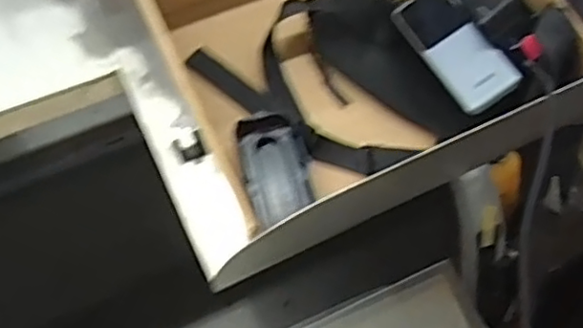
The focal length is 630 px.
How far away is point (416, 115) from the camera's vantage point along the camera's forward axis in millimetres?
563

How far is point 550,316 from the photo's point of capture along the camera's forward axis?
93.7 cm

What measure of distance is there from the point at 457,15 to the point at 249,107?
0.656 ft

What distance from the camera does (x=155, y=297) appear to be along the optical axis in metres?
1.487

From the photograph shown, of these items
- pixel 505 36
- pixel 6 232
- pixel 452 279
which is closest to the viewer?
pixel 505 36

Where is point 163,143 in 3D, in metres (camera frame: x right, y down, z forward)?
(-0.106, -0.017, 0.573)

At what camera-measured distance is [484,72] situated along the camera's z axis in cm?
51.8

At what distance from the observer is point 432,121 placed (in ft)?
1.825

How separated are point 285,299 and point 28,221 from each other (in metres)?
0.682

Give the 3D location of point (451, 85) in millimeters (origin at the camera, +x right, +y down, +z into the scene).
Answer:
(136, -67, 526)

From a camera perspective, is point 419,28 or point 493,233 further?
point 493,233

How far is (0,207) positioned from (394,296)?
100.6 centimetres

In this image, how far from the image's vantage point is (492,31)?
19.98 inches

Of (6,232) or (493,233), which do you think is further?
(6,232)

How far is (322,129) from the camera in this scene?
55.6 cm

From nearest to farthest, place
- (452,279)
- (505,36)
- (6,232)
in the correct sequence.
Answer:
(505,36) < (452,279) < (6,232)

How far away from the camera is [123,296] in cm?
148.1

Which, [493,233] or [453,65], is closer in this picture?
[453,65]

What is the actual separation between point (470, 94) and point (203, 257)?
26.0cm

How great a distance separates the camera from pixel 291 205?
53.7 centimetres

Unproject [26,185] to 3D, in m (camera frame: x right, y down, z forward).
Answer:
(-0.522, 0.045, 1.399)

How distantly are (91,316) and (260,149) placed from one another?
1046 millimetres

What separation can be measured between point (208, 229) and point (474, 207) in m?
0.316
